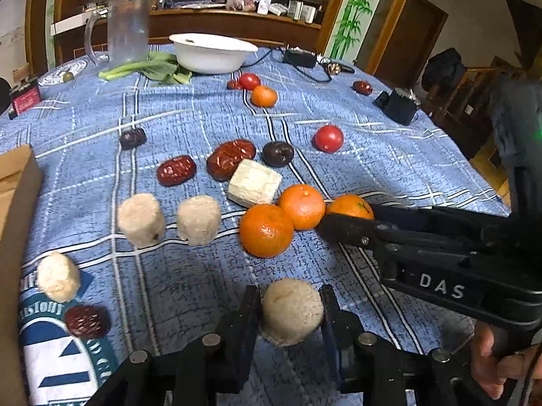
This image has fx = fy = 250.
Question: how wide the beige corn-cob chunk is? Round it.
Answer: 3 centimeters

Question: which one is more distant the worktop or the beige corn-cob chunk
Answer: The worktop is farther.

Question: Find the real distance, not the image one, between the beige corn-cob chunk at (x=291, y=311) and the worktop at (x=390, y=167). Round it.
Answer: 23 centimeters

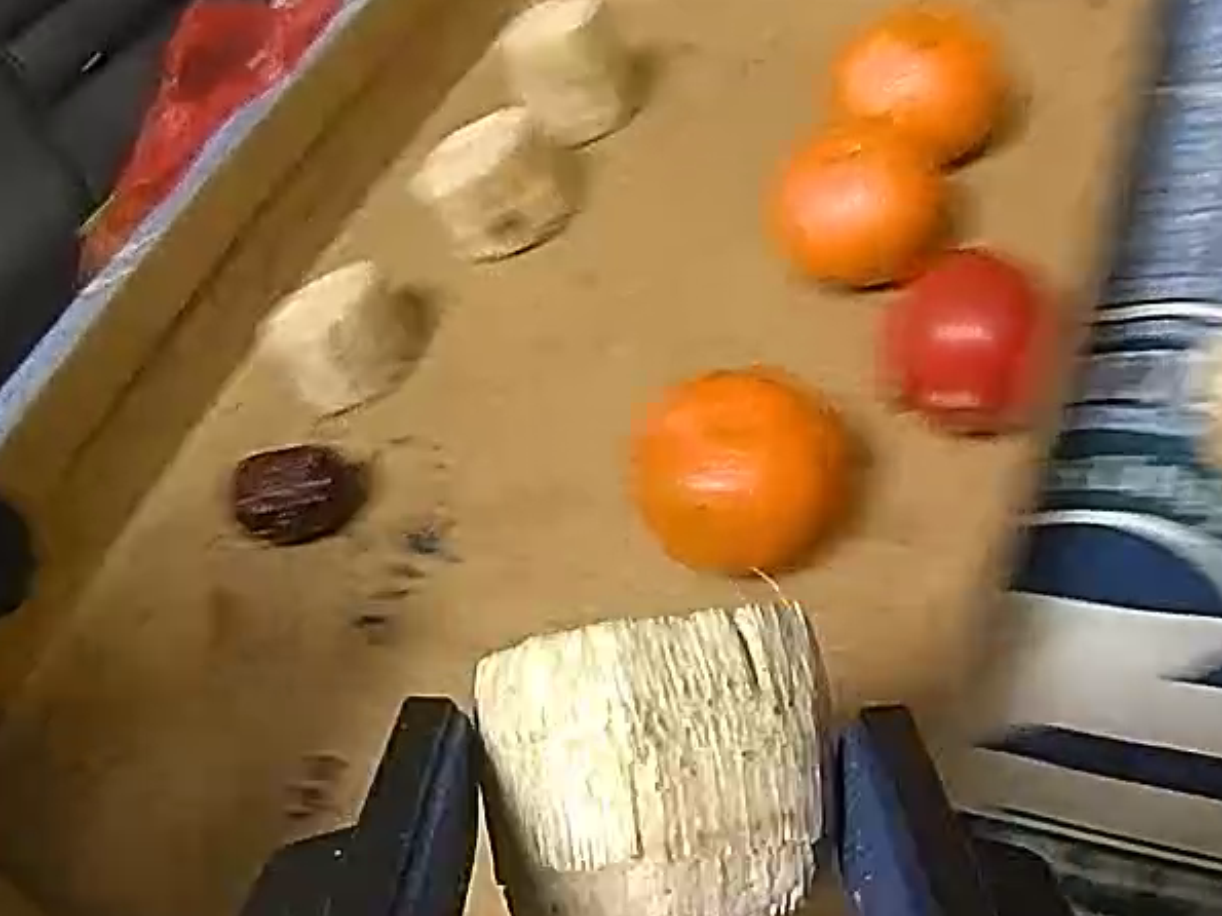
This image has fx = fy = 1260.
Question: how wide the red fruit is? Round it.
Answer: 3 centimeters

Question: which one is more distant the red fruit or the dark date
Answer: The dark date is farther.

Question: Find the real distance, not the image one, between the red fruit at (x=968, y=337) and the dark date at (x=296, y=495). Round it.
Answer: 13 centimeters

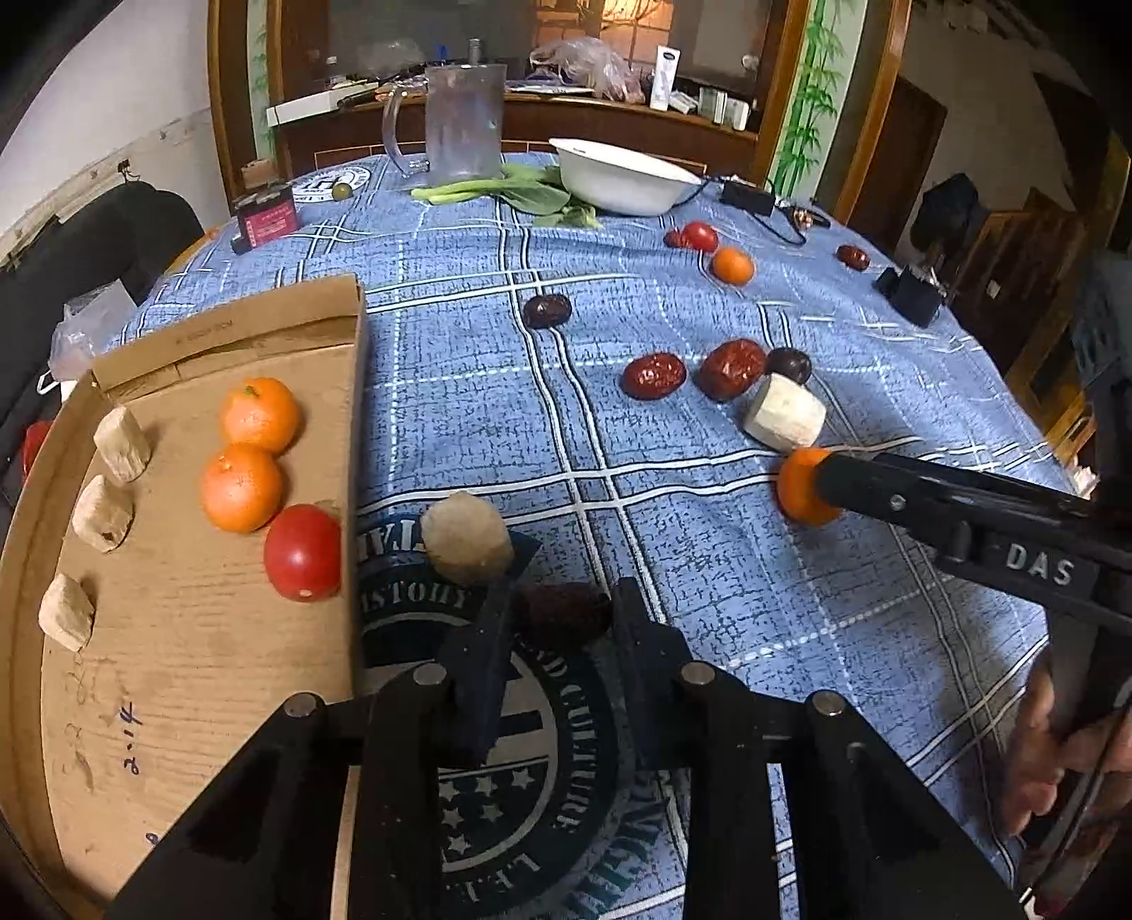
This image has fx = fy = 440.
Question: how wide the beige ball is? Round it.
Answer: 3 centimeters

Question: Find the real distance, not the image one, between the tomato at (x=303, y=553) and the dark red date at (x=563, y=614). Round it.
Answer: 8 centimeters

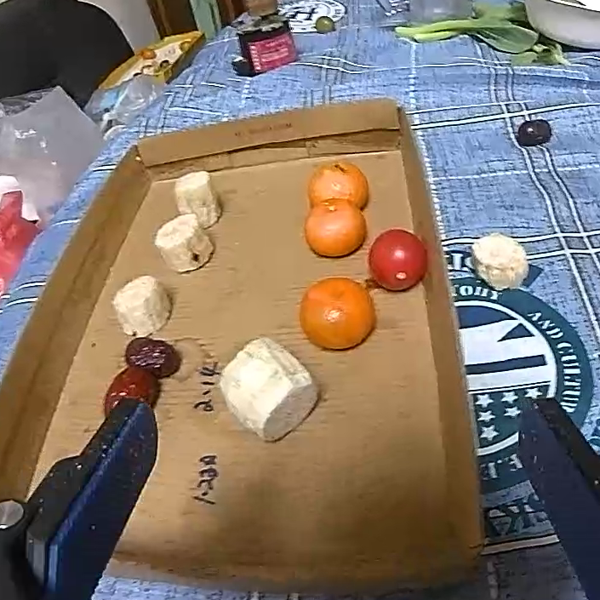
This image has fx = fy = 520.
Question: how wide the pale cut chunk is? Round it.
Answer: 4 centimeters

